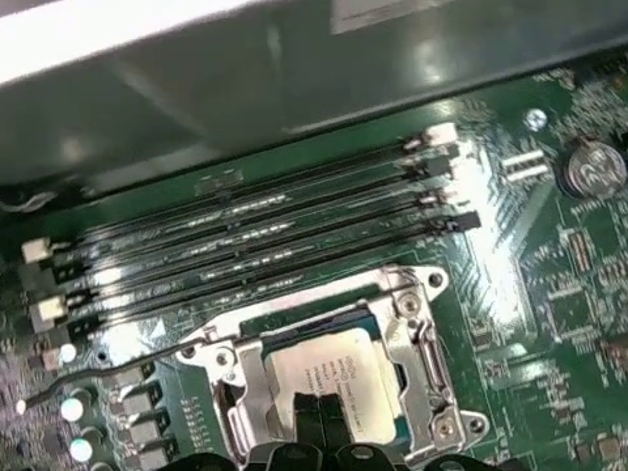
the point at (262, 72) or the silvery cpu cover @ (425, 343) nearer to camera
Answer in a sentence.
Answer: That's the point at (262, 72).
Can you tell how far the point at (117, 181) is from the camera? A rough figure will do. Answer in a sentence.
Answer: I'd say 0.18m.
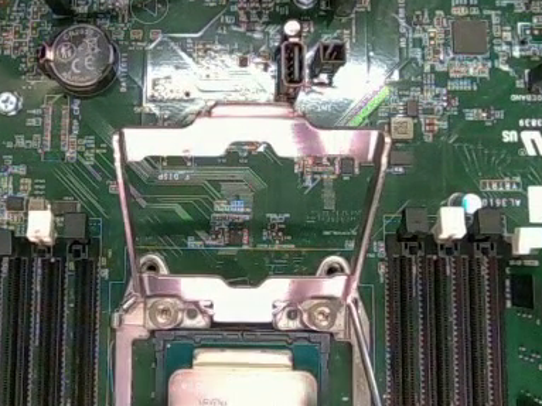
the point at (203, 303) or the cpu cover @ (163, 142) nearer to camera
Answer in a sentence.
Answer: That's the cpu cover @ (163, 142).
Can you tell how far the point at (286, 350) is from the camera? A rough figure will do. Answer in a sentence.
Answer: I'd say 0.16m.
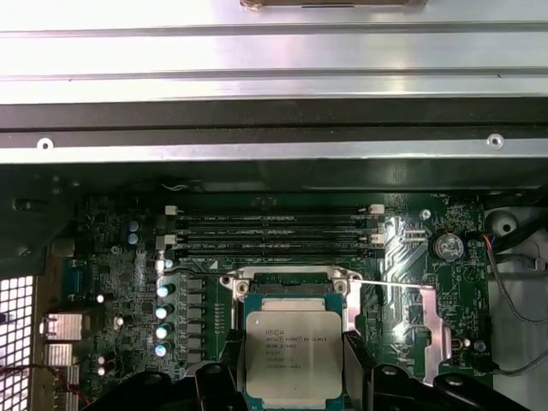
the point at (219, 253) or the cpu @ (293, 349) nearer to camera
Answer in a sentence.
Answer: That's the cpu @ (293, 349).
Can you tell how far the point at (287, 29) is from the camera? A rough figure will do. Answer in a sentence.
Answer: I'd say 0.28m.
